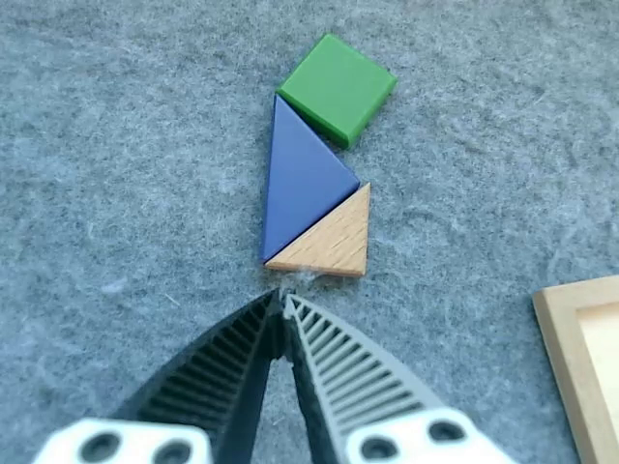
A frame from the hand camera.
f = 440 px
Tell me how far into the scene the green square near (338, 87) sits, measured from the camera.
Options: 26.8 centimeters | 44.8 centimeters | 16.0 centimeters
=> 16.0 centimeters
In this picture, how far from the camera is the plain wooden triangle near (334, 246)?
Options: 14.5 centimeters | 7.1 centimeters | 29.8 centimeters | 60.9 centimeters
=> 14.5 centimeters
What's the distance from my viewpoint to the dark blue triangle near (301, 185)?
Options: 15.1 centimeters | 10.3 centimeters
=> 15.1 centimeters
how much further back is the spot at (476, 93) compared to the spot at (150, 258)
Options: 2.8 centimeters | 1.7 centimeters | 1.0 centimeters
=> 2.8 centimeters
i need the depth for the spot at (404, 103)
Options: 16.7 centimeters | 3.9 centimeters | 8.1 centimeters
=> 16.7 centimeters
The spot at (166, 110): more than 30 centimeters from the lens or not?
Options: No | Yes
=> No
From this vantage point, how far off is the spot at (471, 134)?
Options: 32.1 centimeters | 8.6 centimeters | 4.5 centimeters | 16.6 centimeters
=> 16.6 centimeters
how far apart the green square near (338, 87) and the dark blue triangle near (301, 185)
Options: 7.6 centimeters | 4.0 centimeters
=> 4.0 centimeters
